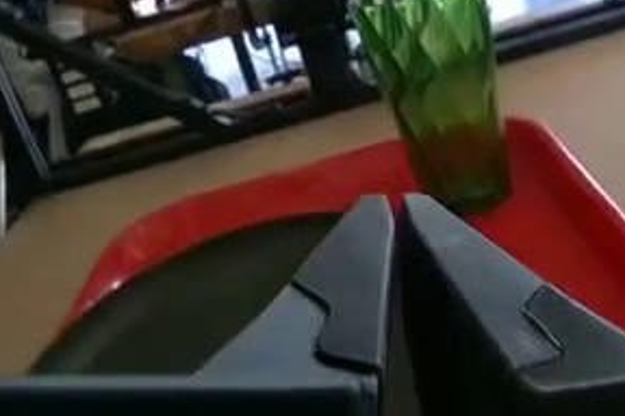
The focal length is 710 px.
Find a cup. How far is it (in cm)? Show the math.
Location: (422, 18)
Edges: (393, 110), (493, 76)
Apparent size = √((493 − 393)² + (110 − 76)²) = 106 px
Physical size ≈ 7.0 cm
Depth = focal length × physical size ÷ apparent size = 710 × 7.0 ÷ 106 = 46.9 cm
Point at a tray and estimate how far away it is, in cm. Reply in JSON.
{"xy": [563, 228], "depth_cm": 44.1}
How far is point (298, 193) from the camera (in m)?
0.584
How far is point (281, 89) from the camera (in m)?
0.892
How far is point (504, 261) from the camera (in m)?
0.082
